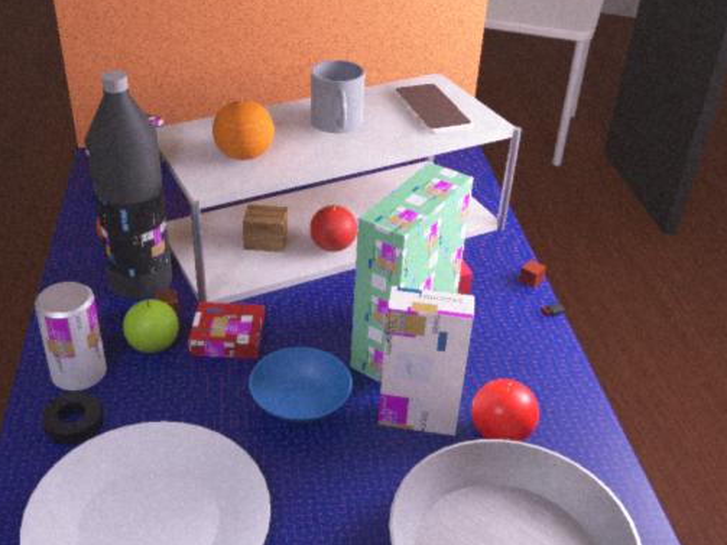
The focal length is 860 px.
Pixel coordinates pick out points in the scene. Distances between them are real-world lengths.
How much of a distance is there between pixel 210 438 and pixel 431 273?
1.053ft

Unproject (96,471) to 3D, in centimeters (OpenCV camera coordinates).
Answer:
(-28.9, 21.6, 92.2)

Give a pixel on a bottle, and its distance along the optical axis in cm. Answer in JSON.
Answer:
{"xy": [129, 192], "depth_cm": 107.4}

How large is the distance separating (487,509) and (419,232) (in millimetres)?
304

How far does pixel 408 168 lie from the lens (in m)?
1.471

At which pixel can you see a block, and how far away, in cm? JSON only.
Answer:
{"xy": [265, 227], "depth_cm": 123.4}

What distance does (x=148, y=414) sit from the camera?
1.007 meters

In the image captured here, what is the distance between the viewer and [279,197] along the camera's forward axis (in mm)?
1380

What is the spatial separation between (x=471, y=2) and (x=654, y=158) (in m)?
1.320

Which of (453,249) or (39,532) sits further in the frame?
(453,249)

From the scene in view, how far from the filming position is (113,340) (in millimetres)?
1106

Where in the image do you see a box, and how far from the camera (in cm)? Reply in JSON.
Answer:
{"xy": [226, 330], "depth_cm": 109.3}

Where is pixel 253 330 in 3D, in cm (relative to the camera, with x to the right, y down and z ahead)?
(-14.0, 7.4, 109.6)

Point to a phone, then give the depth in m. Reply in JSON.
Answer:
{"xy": [432, 109], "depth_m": 1.275}

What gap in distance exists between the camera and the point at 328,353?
1059 mm

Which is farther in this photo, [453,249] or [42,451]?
[453,249]

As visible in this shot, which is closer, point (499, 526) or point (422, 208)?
point (499, 526)

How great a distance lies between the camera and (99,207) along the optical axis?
1104 millimetres

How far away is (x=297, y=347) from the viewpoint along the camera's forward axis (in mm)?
1064

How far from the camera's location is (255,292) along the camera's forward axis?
119.1 centimetres

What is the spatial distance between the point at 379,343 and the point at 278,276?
0.237m
